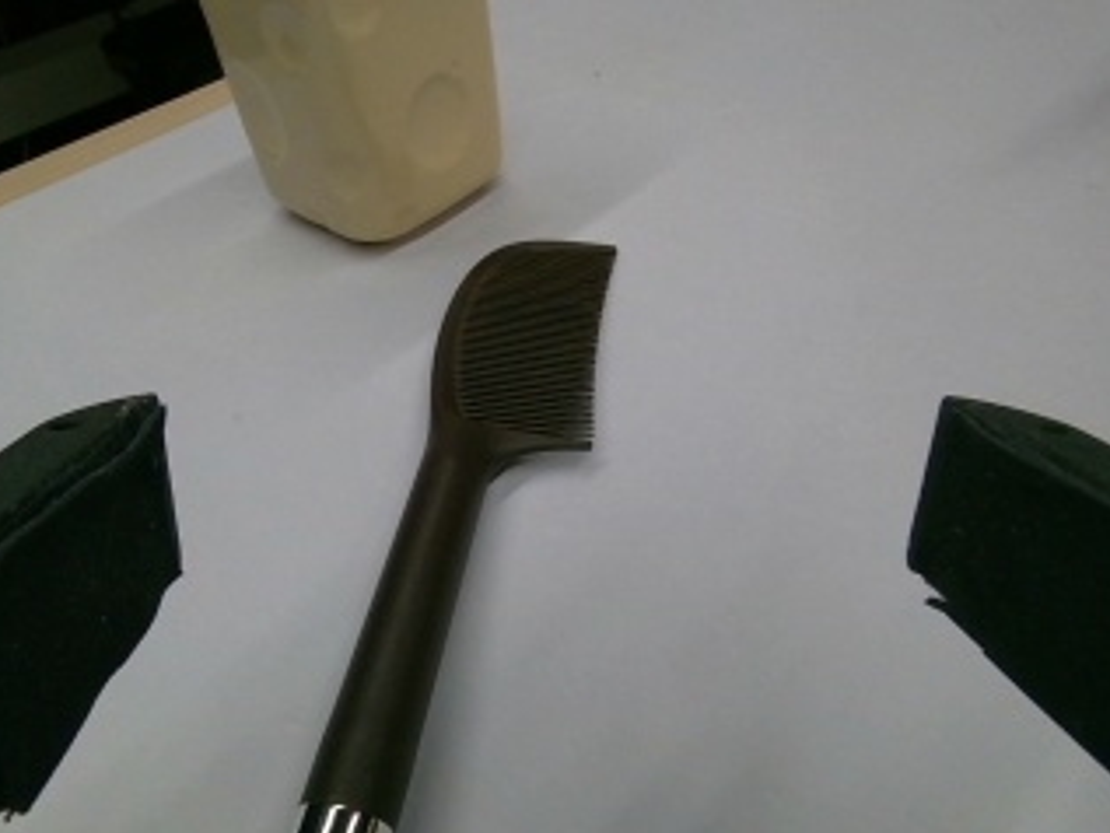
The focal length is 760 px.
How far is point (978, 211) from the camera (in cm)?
27.4
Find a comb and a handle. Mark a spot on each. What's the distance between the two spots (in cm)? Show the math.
Comb: pixel (516, 341), depth ≈ 24.1 cm
Handle: pixel (365, 747), depth ≈ 14.3 cm
Offset in the image plane ≈ 9.2 cm
Depth offset = 24.1 - 14.3 = 9.8 cm
Distance = sqrt(offset in the image plane^2 + depth offset^2) = sqrt(9.2^2 + 9.8^2) = 13.4 cm
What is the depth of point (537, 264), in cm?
27.2
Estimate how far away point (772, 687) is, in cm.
16.2
